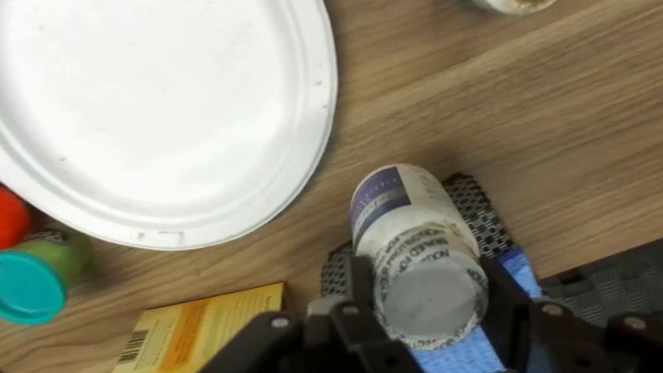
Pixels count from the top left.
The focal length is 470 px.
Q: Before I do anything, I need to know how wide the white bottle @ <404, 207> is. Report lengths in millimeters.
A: The real width of the white bottle @ <404, 207> is roughly 38 mm.
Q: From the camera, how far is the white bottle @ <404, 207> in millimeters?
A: By my estimate, the white bottle @ <404, 207> is 168 mm from the camera.
